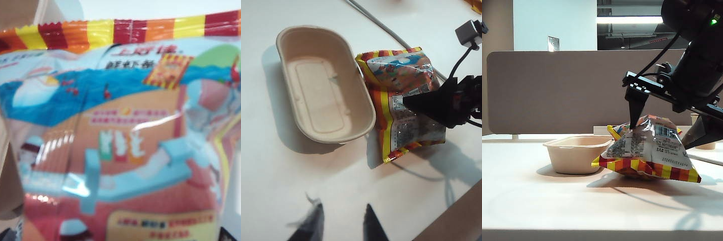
Operator: Which direction along the image's vertical axis must the gripper shift to point at the bag at (125,157)?
Robot: Up
